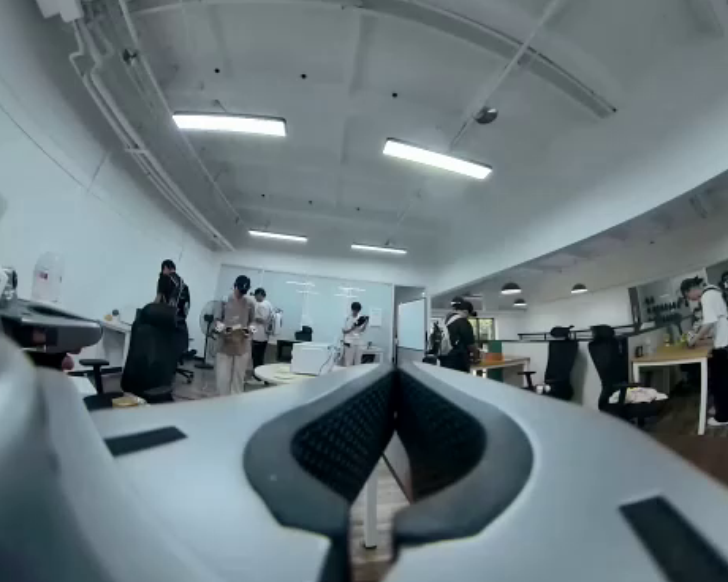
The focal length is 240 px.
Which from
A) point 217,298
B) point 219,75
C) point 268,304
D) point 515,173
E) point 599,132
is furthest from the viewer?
point 217,298

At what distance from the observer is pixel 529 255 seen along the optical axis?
2.91 metres

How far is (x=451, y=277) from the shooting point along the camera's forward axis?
17.145 feet

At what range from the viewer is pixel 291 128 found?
2807 millimetres

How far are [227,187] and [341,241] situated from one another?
2.92 meters

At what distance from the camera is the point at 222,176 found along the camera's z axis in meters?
4.10

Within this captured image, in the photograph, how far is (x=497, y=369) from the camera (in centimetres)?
343.1

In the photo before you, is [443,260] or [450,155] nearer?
[450,155]

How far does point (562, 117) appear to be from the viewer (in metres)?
1.76

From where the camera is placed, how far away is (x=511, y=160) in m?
2.77

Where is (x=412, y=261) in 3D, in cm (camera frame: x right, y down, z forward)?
(126.4, -75.7, 614.9)

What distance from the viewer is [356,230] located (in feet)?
19.76

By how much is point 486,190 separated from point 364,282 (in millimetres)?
3523

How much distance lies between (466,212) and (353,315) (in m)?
3.21

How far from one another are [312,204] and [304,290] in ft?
6.58

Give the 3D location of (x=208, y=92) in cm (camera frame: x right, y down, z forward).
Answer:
(-211.2, -236.6, 215.1)

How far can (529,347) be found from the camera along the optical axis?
281.8 centimetres

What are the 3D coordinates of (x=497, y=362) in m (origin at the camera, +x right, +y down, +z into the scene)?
(1.702, 1.003, 2.829)

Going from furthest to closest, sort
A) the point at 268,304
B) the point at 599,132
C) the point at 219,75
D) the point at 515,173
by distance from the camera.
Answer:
the point at 268,304, the point at 515,173, the point at 219,75, the point at 599,132

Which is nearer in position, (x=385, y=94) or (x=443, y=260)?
(x=385, y=94)

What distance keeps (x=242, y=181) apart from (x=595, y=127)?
5828 millimetres

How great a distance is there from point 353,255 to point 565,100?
523.1cm
